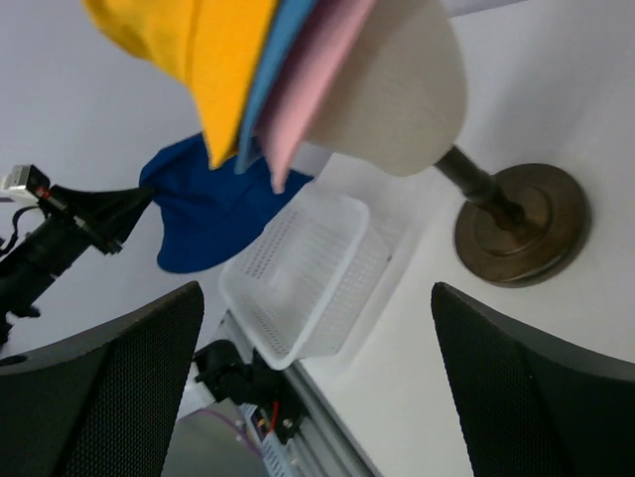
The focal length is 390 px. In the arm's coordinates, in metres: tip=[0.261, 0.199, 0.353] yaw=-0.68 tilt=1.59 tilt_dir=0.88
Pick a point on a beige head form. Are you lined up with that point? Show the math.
Beige head form: at (393, 108)
Where the gripper would land if lowered vertically: (606, 438)
Gap right in the image ≈ 0.031 m, after correcting for the viewing angle (in raw pixels, the point is left of the landing spot)
Gap up in the image ≈ 0.121 m
Image right, in the arm's axes = (cos(yaw), sin(yaw)) = (cos(-0.68), sin(-0.68)) = (0.778, -0.629)
Image up, in the arm's axes = (-sin(yaw), cos(yaw)) = (0.629, 0.778)
Move = gap right · image right + gap up · image up = 0.031 · (0.778, -0.629) + 0.121 · (0.629, 0.778) = (0.100, 0.075) m
Goal = tip + move = (0.261, 0.199) + (0.100, 0.075) = (0.361, 0.274) m
Length of the move = √(0.100² + 0.075²) = 0.125 m
Lined up (within 0.02 m)? 0.125 ≥ 0.02, so no
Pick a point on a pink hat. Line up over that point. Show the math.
Pink hat: at (329, 34)
Where the gripper would land if lowered vertically: (606, 438)
Gap right in the image ≈ 0.040 m, after correcting for the viewing angle (in raw pixels, the point is left of the landing spot)
Gap up in the image ≈ 0.105 m
Image right, in the arm's axes = (cos(yaw), sin(yaw)) = (cos(-0.68), sin(-0.68)) = (0.778, -0.629)
Image up, in the arm's axes = (-sin(yaw), cos(yaw)) = (0.629, 0.778)
Move = gap right · image right + gap up · image up = 0.040 · (0.778, -0.629) + 0.105 · (0.629, 0.778) = (0.097, 0.057) m
Goal = tip + move = (0.261, 0.199) + (0.097, 0.057) = (0.358, 0.256) m
Length of the move = √(0.097² + 0.057²) = 0.113 m
Lined up to begin with (within 0.02 m)? 0.113 ≥ 0.02, so no
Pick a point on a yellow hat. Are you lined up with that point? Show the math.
Yellow hat: at (205, 42)
Where the gripper would land if lowered vertically: (606, 438)
Gap right in the image ≈ -0.016 m
Gap up in the image ≈ 0.129 m
Image right, in the arm's axes = (cos(yaw), sin(yaw)) = (cos(-0.68), sin(-0.68)) = (0.778, -0.629)
Image up, in the arm's axes = (-sin(yaw), cos(yaw)) = (0.629, 0.778)
Move = gap right · image right + gap up · image up = -0.016 · (0.778, -0.629) + 0.129 · (0.629, 0.778) = (0.069, 0.110) m
Goal = tip + move = (0.261, 0.199) + (0.069, 0.110) = (0.330, 0.309) m
Length of the move = √(0.069² + 0.110²) = 0.130 m
Lined up (within 0.02 m)? 0.130 ≥ 0.02, so no
